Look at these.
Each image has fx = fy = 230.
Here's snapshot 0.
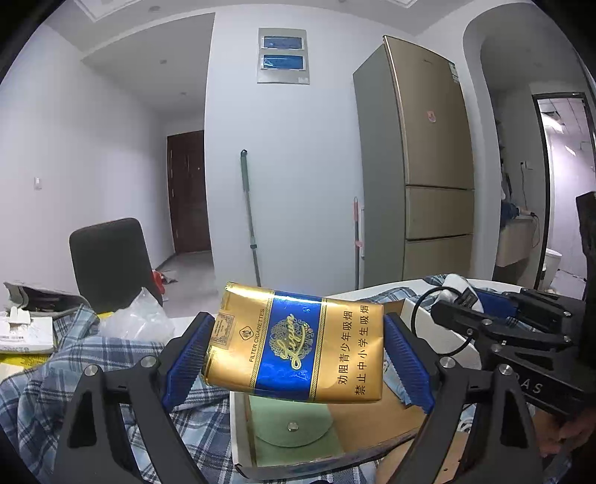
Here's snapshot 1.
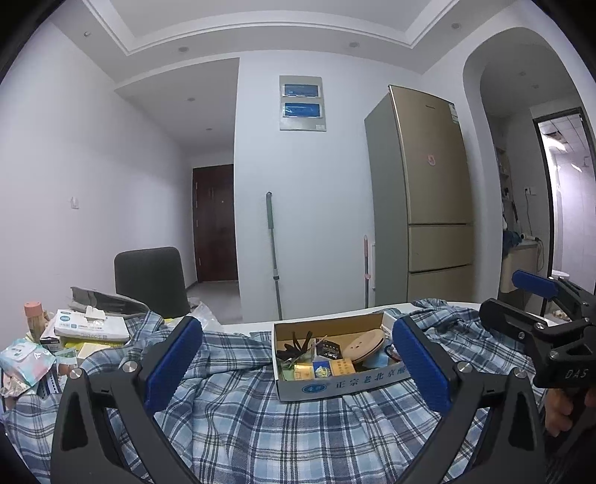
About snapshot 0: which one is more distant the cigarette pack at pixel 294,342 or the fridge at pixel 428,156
the fridge
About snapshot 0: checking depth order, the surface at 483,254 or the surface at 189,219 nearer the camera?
the surface at 483,254
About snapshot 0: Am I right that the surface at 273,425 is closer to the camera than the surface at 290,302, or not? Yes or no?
no
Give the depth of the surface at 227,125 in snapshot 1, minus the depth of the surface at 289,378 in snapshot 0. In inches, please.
105 in
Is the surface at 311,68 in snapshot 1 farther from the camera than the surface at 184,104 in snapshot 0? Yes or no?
no
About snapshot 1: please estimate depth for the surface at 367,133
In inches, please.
57 in
